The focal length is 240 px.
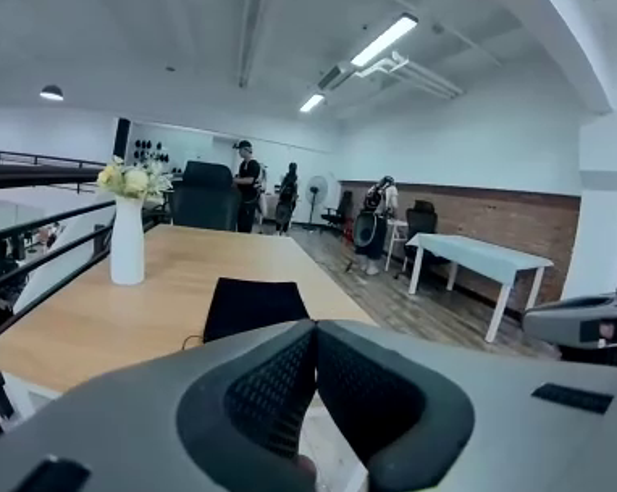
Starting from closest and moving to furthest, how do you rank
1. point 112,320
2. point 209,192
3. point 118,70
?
point 112,320 → point 209,192 → point 118,70

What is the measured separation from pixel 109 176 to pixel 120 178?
0.06m

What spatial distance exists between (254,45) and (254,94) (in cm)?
195.6

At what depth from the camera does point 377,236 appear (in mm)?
3110

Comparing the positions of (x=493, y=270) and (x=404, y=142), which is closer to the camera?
(x=493, y=270)

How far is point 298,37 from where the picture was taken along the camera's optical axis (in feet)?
9.35

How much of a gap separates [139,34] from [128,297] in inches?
199.63

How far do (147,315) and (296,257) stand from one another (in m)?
0.71

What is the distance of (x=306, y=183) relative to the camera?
19.147ft

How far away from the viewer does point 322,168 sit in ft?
19.18

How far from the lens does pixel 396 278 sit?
130.19 inches

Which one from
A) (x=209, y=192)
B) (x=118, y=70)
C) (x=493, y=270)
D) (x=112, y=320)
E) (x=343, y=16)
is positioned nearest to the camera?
(x=112, y=320)

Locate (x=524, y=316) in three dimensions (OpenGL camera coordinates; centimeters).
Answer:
(222.3, -83.3, -206.6)

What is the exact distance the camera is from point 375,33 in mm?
2381

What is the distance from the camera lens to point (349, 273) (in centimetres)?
333.4

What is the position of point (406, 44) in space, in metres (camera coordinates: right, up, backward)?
(1.304, 2.587, -2.373)

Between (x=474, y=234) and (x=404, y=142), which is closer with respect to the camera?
(x=474, y=234)

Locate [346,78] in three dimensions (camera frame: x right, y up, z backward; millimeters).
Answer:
(558, 2404, -2962)

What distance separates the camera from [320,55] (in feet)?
10.78

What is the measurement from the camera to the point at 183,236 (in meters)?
1.13

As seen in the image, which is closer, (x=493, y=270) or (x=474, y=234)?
(x=493, y=270)

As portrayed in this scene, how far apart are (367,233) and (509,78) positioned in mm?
2686

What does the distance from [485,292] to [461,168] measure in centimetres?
163.0
